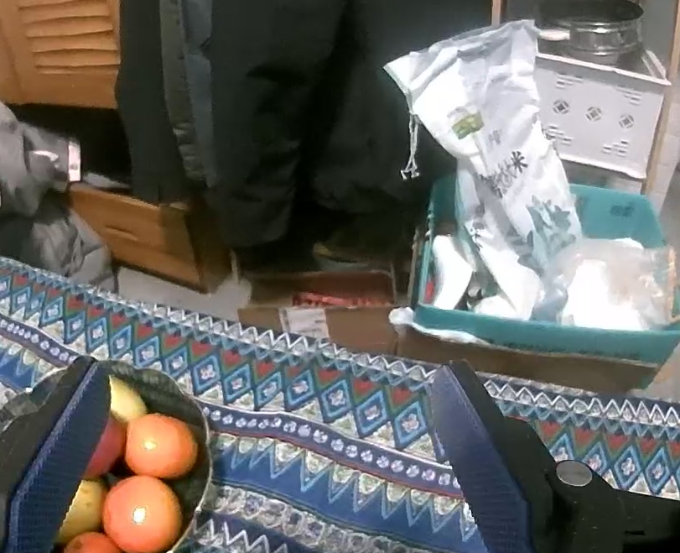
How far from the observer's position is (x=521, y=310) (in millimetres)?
609

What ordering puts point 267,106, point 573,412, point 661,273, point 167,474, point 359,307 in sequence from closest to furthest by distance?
point 167,474 < point 573,412 < point 661,273 < point 267,106 < point 359,307

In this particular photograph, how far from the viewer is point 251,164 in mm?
641

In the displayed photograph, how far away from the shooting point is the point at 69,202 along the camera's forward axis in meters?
1.036

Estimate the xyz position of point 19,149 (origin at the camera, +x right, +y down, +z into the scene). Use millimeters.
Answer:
(-604, -235, 825)

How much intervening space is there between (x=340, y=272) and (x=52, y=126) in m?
0.740

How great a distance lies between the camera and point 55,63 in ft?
2.592

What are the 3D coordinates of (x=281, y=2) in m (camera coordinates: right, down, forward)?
(-0.059, -0.306, 0.521)

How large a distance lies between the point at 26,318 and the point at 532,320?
59.3 cm

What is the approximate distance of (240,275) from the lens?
1109mm

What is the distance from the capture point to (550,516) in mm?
73

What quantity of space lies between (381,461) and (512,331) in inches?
9.34

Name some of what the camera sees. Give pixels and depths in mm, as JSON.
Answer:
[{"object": "orange", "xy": [142, 516], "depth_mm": 343}]

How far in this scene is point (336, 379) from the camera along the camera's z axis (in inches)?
18.59

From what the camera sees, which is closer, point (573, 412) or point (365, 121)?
point (573, 412)

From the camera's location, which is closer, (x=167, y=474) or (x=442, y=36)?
(x=167, y=474)

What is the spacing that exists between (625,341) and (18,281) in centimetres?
75.5

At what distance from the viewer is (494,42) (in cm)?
56.2
